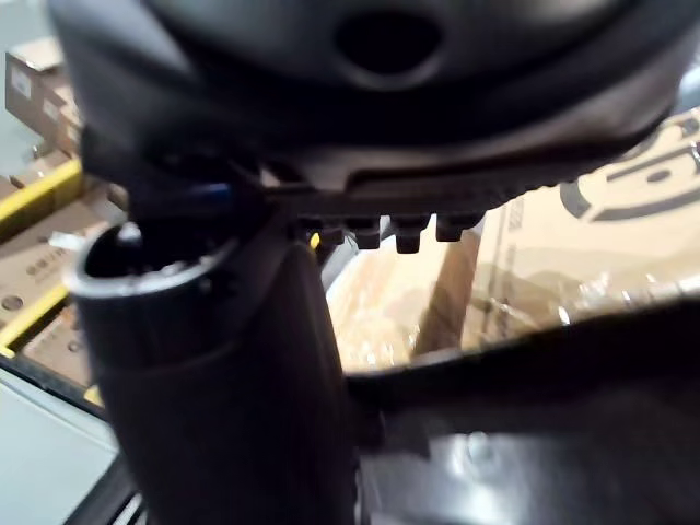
Verify: point <511, 497> has smaller depth from the camera than point <341, 486>. Reply YES or NO.
NO
Let me know the depth of point <331, 503>. (Unit: centimeters)
7.4 cm
Along the viewing direction, how far away is point <287, 476>? (Unit: centimeters)
6.4 cm
need distance point <287, 476> to point <331, 503>
(Unit: centimeters)
1.8 cm
What's the camera depth reading for point <282, 493>? (Unit: centimeters)
6.4 cm
Can you measure point <341, 486> to point <282, 493>? (Unit: centimeters)
1.9 cm
What's the z-distance of point <359, 194> from the camera? (Unit: centimeters)
6.5 cm
